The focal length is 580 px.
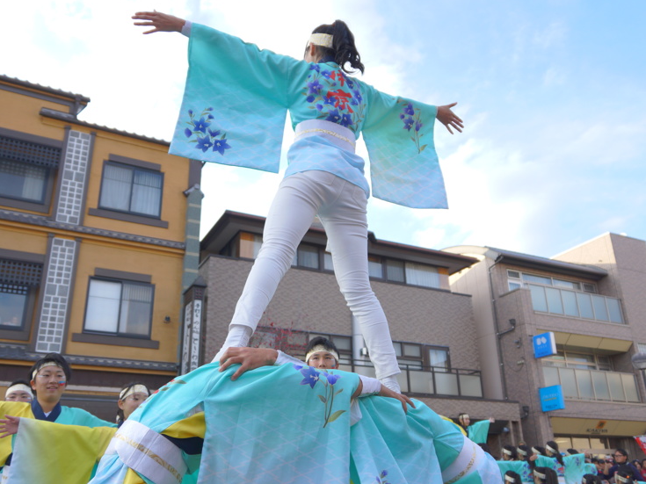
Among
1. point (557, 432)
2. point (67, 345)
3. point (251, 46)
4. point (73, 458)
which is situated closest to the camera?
point (73, 458)

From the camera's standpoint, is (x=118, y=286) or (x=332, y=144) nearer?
(x=332, y=144)

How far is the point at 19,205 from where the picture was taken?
44.0ft

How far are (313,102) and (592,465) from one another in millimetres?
10919

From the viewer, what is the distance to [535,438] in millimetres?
17379

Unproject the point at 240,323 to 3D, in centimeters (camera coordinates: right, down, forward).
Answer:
(-34, 34, 240)

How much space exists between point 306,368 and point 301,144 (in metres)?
1.38

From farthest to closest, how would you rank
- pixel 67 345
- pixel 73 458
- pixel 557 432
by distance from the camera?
pixel 557 432 > pixel 67 345 > pixel 73 458

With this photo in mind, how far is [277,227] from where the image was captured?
2767 mm

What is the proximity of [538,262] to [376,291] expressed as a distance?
24.0 feet

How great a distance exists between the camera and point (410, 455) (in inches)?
92.1

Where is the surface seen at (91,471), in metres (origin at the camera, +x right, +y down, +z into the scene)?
(-1.08, 1.07, 2.69)

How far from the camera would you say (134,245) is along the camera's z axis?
46.6ft

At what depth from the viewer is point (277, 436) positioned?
1988 millimetres

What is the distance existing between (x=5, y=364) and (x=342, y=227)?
452 inches

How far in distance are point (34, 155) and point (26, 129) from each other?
68 cm

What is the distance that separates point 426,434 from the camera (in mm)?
2458

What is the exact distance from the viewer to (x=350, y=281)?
3024mm

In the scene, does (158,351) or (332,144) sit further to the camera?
(158,351)

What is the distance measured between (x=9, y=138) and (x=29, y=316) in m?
4.15

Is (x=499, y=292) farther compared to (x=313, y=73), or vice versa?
(x=499, y=292)

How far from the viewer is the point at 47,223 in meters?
13.4

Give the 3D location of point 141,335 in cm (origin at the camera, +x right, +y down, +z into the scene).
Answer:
(-426, 219, 1364)
